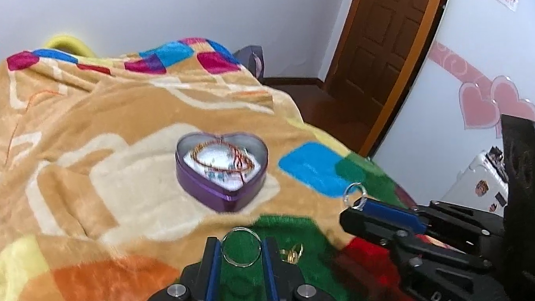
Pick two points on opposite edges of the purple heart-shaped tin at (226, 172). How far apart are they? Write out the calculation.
True size: about 9.2 cm
Endpoints: (176, 171), (266, 173)
Apparent size = sqrt((266 - 176)^2 + (173 - 171)^2) = 90 px
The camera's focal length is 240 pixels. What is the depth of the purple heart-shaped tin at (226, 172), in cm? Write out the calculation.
Depth = focal length * true size / apparent size = 240 * 9.2 / 90 = 24.5 cm
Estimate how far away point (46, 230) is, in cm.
16.3
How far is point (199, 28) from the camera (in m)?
1.23
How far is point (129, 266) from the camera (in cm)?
16.8
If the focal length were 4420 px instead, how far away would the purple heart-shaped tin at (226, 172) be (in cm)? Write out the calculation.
Depth = focal length * true size / apparent size = 4420 * 9.2 / 90 = 451.8 cm
